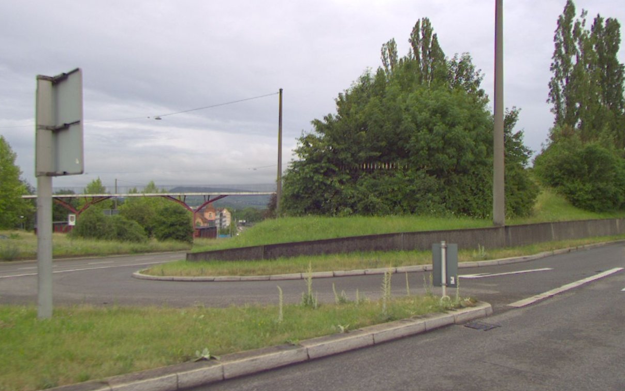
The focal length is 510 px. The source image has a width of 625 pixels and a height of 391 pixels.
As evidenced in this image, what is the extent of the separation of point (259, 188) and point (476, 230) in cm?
5966

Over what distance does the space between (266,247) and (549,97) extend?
5337cm

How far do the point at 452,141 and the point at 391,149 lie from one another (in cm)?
469

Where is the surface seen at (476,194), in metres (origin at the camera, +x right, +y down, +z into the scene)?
(8.24, 0.00, 26.65)

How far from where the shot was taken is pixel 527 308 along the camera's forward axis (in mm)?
8985

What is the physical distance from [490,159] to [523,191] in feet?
8.65

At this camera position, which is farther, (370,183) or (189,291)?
(370,183)

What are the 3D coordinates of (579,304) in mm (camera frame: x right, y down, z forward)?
(4896, 1932, 9745)

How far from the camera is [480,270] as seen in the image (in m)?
15.8

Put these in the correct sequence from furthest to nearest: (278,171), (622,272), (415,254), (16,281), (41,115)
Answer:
(278,171)
(16,281)
(415,254)
(622,272)
(41,115)

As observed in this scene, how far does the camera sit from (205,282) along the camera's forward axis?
16.0 metres

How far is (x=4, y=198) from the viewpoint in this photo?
2527 inches

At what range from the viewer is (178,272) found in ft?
62.6

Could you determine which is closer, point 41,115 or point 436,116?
point 41,115

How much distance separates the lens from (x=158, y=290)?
44.9ft

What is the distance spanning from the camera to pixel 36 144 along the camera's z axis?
25.9 ft

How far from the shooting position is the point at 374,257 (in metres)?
17.4

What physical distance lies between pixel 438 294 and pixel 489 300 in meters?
1.24

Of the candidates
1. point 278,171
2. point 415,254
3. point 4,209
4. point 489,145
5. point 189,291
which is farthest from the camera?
point 4,209

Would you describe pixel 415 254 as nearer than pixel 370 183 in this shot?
Yes

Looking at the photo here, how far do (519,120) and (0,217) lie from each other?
62591mm

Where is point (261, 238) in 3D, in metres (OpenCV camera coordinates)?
(-2.12, 1.71, 21.11)

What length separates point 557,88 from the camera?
201ft
